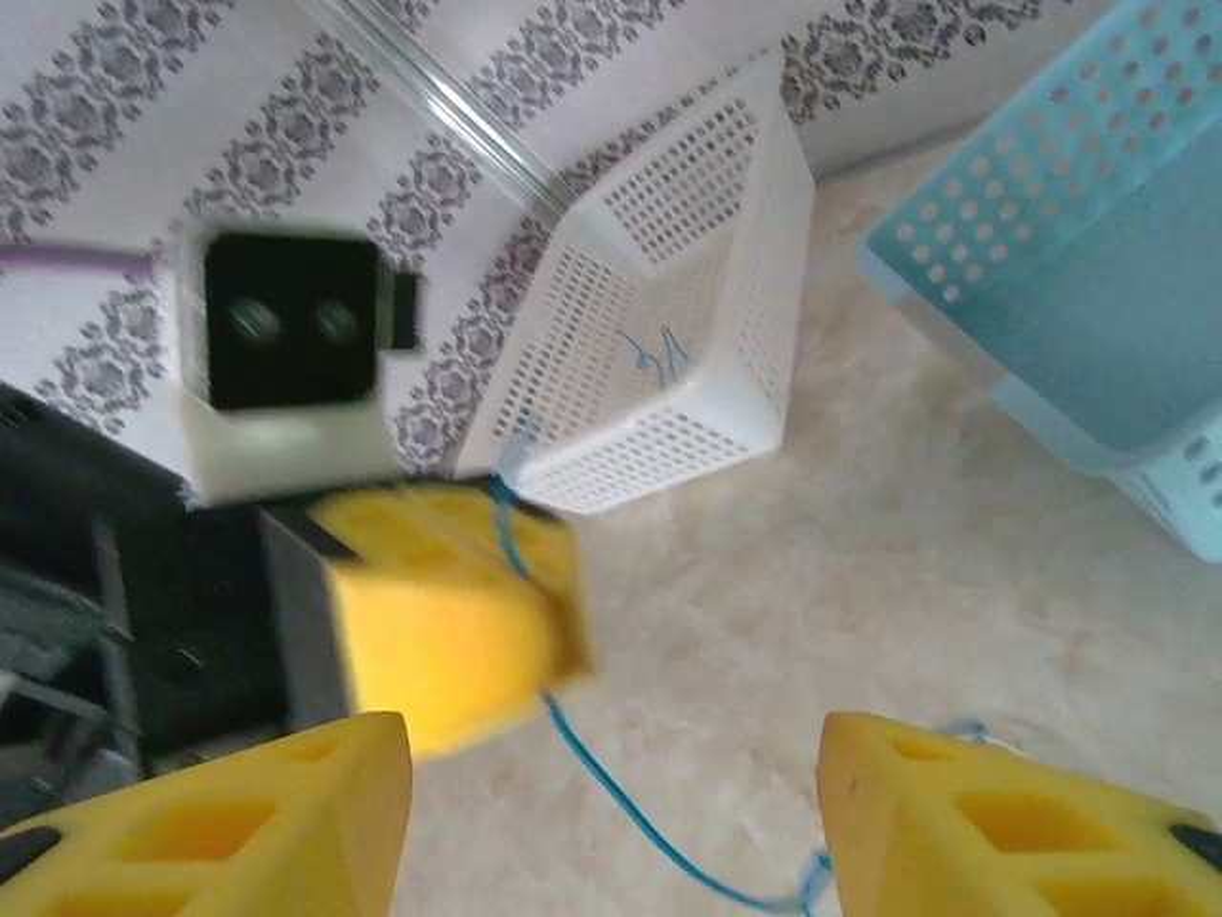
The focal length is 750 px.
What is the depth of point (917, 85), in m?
0.538
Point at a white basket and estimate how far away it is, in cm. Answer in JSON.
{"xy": [684, 247], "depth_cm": 70.0}
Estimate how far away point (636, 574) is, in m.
0.511
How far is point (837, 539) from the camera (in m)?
0.399
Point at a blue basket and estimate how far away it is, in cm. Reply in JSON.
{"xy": [1058, 249], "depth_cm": 38.9}
